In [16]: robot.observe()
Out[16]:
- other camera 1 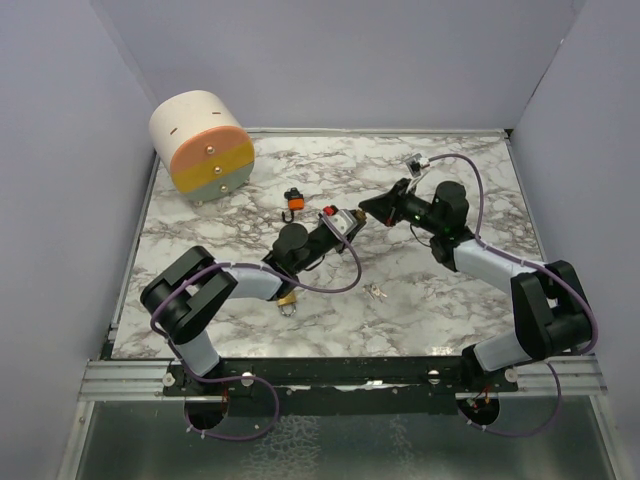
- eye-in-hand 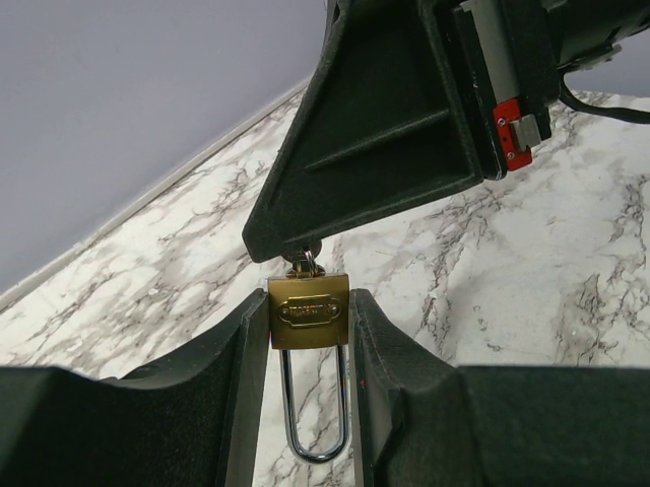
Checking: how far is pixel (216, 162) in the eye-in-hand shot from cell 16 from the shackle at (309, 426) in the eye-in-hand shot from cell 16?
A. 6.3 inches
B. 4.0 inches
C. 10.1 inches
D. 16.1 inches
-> D. 16.1 inches
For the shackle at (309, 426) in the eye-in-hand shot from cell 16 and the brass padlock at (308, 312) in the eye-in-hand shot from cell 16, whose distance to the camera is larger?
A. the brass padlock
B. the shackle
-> B. the shackle
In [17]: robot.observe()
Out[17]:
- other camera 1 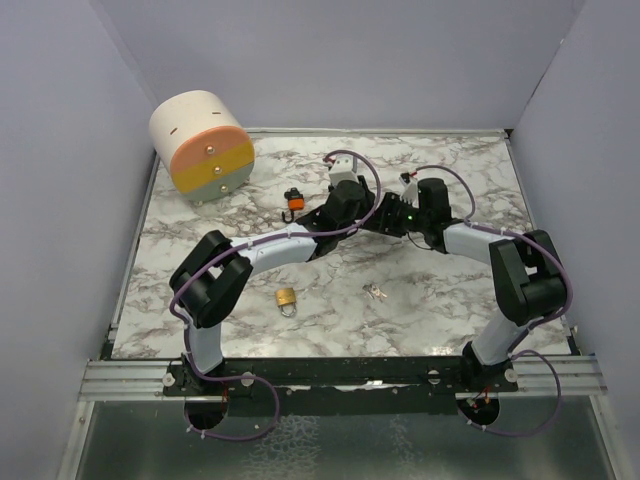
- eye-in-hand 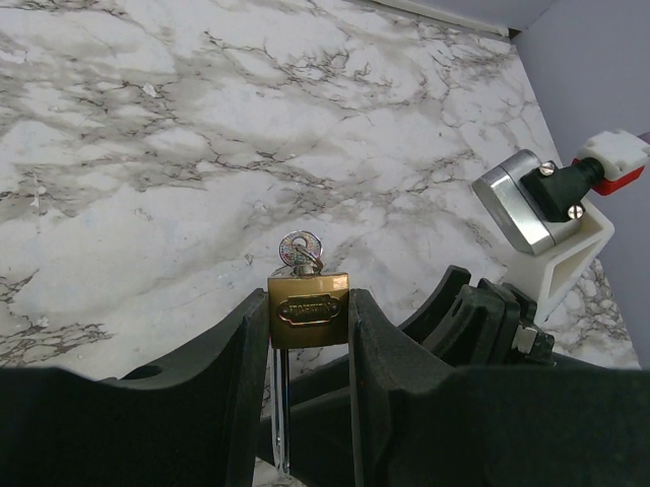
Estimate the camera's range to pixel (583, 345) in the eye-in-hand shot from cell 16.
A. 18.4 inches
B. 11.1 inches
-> B. 11.1 inches
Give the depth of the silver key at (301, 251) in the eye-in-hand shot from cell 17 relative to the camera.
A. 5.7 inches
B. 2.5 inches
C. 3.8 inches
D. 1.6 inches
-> A. 5.7 inches
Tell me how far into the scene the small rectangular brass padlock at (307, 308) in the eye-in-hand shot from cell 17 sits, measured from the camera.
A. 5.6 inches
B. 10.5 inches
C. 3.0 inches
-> A. 5.6 inches
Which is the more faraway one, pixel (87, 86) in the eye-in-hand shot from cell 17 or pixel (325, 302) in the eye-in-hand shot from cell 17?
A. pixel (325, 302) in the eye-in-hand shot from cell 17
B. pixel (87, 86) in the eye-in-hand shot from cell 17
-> B. pixel (87, 86) in the eye-in-hand shot from cell 17
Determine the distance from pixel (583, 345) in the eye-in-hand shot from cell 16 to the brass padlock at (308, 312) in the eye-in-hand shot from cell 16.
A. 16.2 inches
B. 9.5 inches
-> B. 9.5 inches
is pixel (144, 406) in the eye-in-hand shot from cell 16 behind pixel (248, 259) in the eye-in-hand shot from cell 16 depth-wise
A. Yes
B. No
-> B. No
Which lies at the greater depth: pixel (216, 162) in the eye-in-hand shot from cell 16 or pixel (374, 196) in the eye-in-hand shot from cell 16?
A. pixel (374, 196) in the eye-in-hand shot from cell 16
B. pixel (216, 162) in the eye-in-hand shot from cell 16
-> B. pixel (216, 162) in the eye-in-hand shot from cell 16
